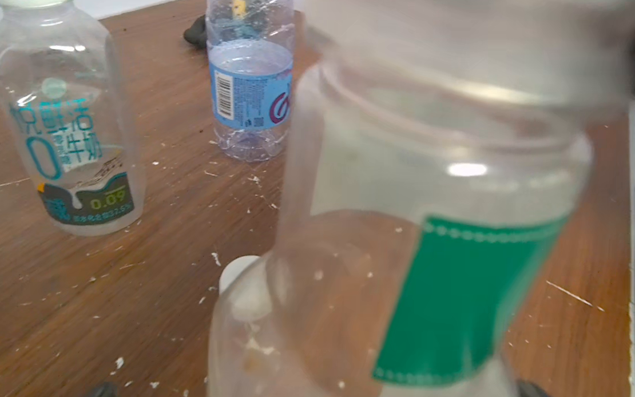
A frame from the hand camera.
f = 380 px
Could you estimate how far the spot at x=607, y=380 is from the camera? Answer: Around 246 mm.
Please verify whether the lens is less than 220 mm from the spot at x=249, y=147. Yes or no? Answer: No.
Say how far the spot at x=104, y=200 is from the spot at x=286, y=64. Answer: Around 166 mm.
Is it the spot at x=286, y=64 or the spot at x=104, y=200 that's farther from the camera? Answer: The spot at x=286, y=64.
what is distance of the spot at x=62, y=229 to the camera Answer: Around 269 mm.
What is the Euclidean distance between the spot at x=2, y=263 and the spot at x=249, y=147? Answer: Around 192 mm.
